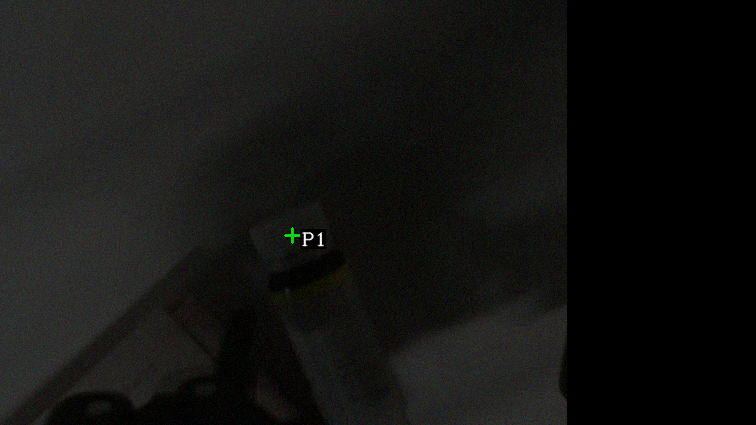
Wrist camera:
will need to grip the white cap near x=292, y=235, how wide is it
2.1 centimeters
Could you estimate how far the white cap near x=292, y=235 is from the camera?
16.5 centimeters
